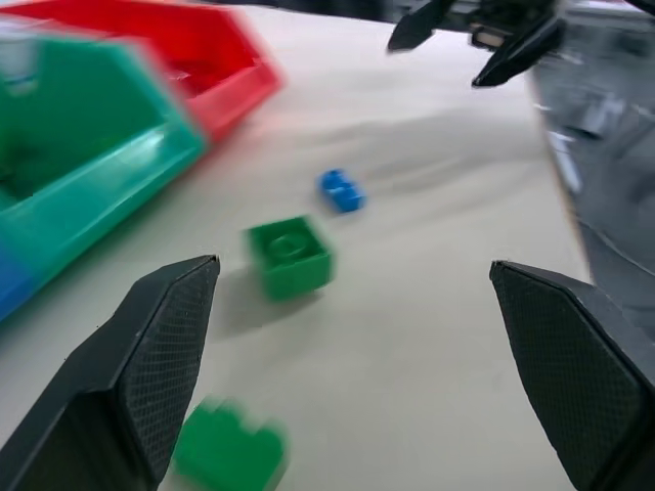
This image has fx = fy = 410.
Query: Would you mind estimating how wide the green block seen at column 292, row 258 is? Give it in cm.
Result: About 3.3 centimeters.
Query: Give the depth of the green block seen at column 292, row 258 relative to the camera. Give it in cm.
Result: About 18.3 centimeters.
